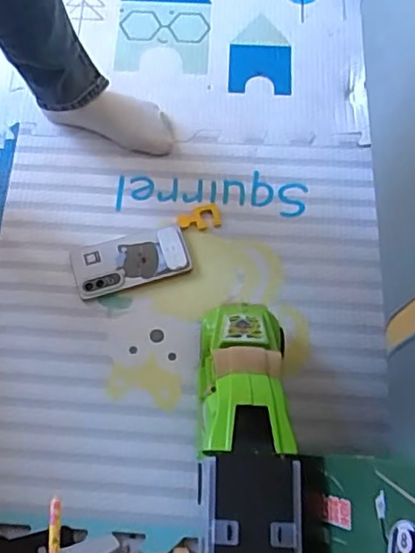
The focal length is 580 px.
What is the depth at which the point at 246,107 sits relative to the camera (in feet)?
2.99

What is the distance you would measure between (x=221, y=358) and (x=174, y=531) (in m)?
0.22

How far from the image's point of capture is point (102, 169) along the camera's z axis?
86.4 centimetres

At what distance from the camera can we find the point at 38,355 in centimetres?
76.2

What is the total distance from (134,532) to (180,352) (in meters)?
0.23

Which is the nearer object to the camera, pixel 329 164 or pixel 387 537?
pixel 387 537

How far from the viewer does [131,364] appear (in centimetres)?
76.1

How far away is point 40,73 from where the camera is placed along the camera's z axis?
2.513ft

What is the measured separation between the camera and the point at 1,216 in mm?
823

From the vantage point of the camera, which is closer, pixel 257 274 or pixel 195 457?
pixel 195 457

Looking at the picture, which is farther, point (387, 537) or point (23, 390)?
point (23, 390)

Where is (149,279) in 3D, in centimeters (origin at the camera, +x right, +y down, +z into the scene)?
(-8.1, 0.5, 79.7)

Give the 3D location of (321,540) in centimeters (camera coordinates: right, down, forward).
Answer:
(11.2, 26.3, 58.9)

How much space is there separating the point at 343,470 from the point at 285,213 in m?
0.40

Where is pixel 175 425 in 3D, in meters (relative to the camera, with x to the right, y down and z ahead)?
(-0.041, 0.189, 0.730)

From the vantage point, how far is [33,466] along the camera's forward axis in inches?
28.11

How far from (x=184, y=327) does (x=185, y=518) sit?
24.0cm

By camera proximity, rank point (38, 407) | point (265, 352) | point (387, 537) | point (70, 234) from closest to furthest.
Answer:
point (387, 537) < point (265, 352) < point (38, 407) < point (70, 234)

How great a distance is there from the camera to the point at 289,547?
1.824ft

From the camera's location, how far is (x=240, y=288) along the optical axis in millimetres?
807

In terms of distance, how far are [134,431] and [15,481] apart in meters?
0.16

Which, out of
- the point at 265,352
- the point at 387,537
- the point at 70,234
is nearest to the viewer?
the point at 387,537

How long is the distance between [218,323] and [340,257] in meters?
0.21
